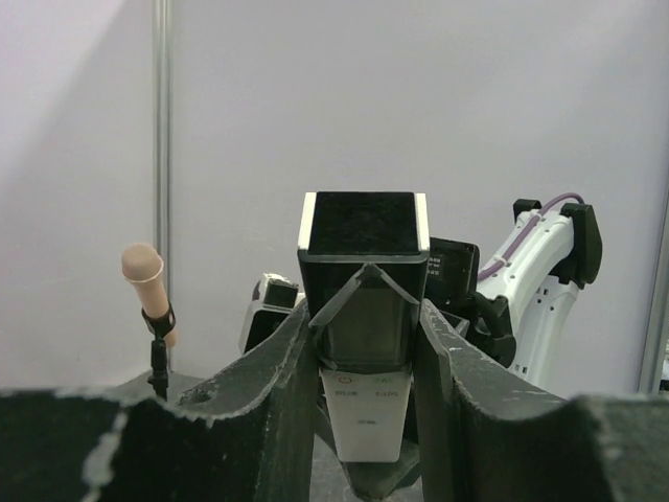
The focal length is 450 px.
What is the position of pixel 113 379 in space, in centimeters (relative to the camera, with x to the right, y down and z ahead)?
(-46.1, 26.9, 98.1)

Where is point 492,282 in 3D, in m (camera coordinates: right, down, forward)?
(0.163, 0.033, 0.450)

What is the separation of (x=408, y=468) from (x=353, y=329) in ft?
0.509

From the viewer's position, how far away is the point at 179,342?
3.589 ft

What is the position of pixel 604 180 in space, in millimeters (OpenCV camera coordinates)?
(482, -126, 760)

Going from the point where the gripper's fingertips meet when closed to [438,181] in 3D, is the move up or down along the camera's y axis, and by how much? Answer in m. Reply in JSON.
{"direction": "up", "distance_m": 0.154}

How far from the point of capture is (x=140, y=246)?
595 millimetres

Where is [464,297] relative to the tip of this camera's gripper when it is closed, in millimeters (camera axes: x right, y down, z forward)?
(96, 18, 212)

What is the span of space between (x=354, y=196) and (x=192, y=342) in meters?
1.051

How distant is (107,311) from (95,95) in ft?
1.375

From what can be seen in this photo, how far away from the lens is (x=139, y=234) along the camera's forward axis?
101.5cm

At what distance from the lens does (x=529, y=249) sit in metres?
0.487

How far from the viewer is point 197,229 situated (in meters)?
1.042

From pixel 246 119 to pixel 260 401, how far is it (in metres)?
0.963

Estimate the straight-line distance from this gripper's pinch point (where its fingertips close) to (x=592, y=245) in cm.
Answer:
50.2

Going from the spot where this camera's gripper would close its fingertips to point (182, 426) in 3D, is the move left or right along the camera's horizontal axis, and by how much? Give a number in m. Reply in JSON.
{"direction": "left", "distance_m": 0.026}

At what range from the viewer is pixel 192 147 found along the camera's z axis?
1.019 meters

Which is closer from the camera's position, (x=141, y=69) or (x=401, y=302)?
(x=401, y=302)

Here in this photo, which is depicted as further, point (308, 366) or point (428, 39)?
point (428, 39)

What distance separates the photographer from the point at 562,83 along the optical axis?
30.08 inches

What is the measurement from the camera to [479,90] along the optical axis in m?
0.812

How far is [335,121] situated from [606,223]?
1.801 feet

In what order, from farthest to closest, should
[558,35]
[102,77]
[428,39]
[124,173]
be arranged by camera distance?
[124,173] → [102,77] → [428,39] → [558,35]

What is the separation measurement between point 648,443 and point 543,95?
877 mm

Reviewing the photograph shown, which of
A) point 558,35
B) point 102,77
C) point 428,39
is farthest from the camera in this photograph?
point 102,77

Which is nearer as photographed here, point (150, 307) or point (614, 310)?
point (150, 307)

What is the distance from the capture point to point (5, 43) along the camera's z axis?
2.337 ft
